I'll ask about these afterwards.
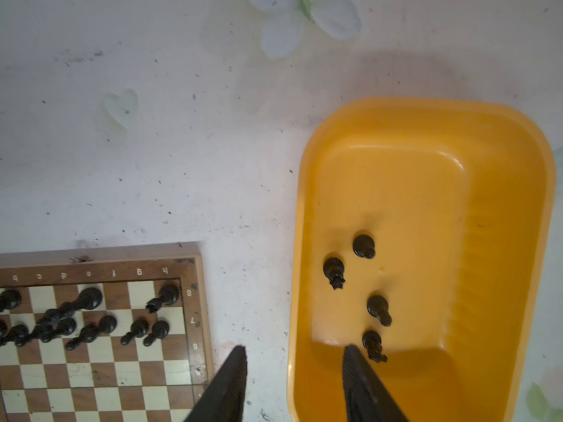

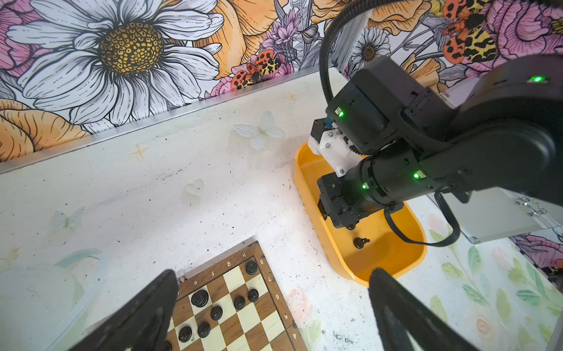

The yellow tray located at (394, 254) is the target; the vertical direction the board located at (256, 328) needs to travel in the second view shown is up.
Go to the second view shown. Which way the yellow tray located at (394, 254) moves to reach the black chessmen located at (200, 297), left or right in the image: left.
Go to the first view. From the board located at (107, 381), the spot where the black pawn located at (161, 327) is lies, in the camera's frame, 6.4 cm to the right, 5.8 cm up and 1.5 cm back.
